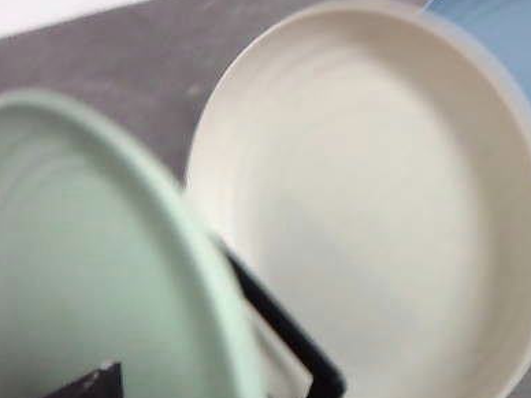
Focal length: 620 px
(1) Say whether the arm needs to shift left or right to align with the green plate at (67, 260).
Solution: Left.
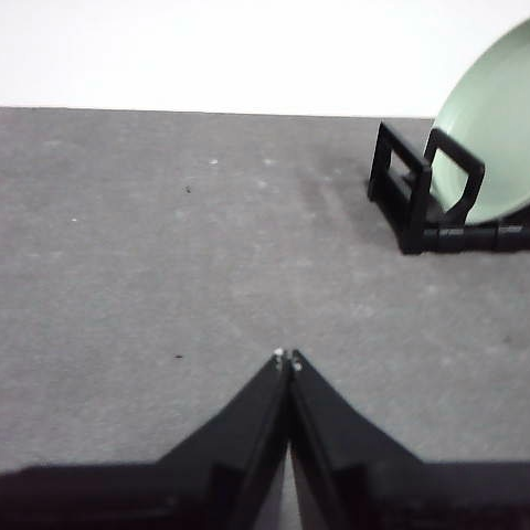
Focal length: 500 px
(2) Say whether the arm needs to shift left or right to align with the green plate at (526, 107).
Solution: Right.
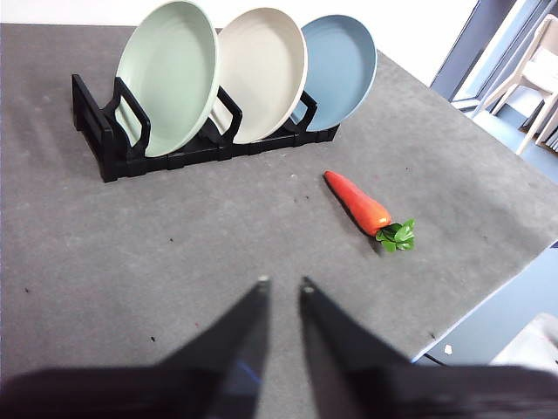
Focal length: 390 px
(3) Say whether the arm needs to shift left or right to align with the carrot at (369, 213).
Solution: Right.
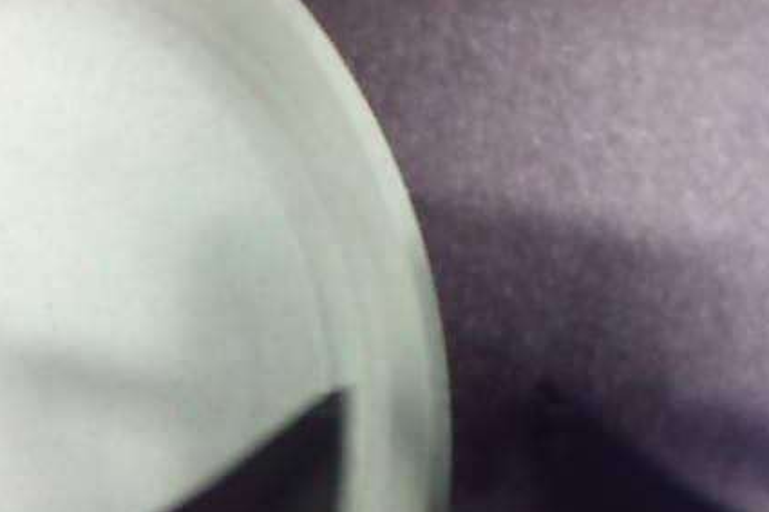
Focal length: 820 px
(4) Say whether the arm needs to shift left or right to align with the plate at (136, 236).
Solution: Left.
